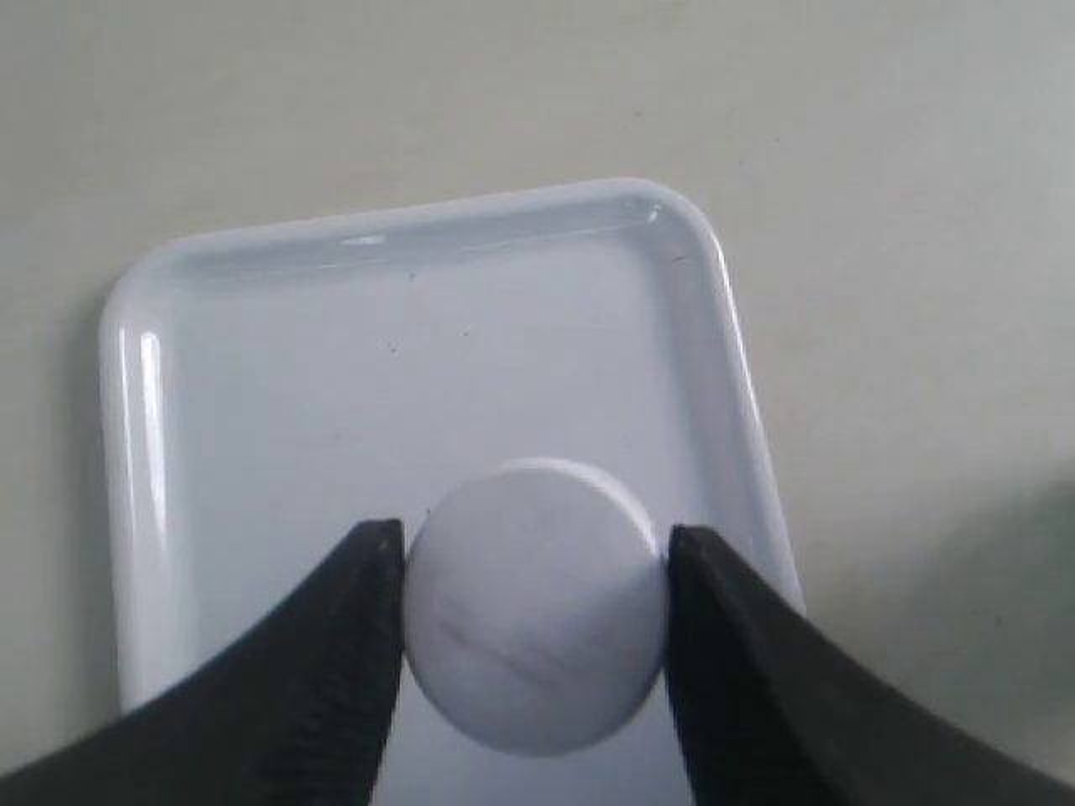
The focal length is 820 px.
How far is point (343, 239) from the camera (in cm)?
28.7
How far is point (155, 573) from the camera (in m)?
0.258
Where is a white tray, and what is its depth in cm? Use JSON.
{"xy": [308, 376], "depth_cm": 27.9}
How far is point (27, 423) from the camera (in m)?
0.271
